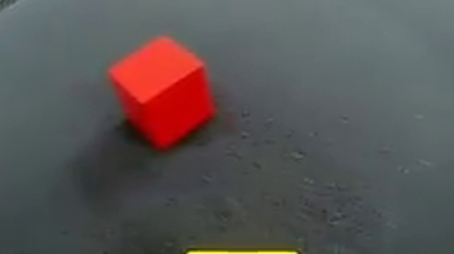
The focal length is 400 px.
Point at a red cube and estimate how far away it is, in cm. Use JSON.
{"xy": [162, 87], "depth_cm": 15.2}
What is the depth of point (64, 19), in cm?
25.4
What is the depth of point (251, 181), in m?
0.156
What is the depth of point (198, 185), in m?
0.158
